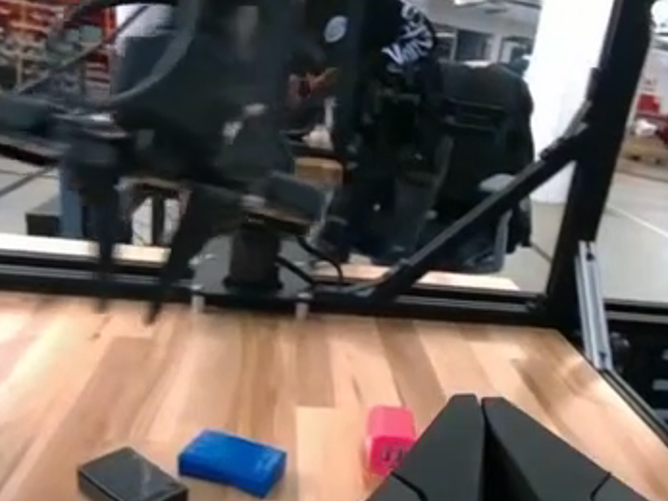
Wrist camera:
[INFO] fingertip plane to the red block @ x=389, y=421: 29.7 cm
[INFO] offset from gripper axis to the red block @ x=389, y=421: left: 3.4 cm, down: 15.8 cm
